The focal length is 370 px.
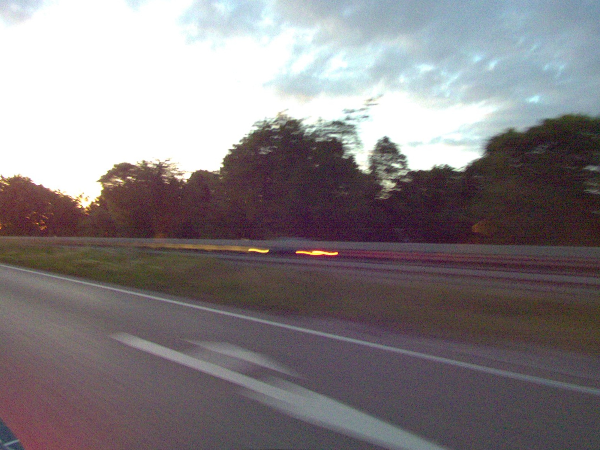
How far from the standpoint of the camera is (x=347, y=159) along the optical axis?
2421 cm

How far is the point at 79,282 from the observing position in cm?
1043

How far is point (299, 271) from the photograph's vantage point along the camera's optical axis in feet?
32.1

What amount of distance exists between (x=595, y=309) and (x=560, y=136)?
29.5 meters

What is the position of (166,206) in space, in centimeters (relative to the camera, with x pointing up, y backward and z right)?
(169, -3483, -1265)

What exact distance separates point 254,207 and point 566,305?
22.3 metres

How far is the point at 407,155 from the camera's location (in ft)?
108

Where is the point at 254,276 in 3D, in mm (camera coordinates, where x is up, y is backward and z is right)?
(-1221, -8992, -1103)

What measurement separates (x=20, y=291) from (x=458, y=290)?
1007 cm

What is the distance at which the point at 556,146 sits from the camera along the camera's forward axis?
31.1m

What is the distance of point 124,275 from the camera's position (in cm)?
1096

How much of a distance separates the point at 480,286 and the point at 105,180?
133 ft

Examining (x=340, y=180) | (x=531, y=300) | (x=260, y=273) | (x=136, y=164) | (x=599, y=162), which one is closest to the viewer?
(x=531, y=300)

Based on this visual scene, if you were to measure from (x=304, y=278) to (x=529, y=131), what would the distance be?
3217 centimetres

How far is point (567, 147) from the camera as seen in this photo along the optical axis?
3082cm

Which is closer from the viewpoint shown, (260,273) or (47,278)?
(260,273)

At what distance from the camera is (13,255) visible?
1860 cm

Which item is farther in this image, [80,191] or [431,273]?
[80,191]

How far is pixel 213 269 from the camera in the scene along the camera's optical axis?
1065cm

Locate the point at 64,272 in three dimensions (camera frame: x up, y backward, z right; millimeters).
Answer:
(-1597, -12526, -8172)

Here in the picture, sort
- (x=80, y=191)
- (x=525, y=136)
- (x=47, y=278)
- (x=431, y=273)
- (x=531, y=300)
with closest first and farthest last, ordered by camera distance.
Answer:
(x=531, y=300), (x=431, y=273), (x=47, y=278), (x=525, y=136), (x=80, y=191)

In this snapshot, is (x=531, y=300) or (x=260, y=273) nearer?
(x=531, y=300)

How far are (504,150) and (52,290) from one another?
33256mm
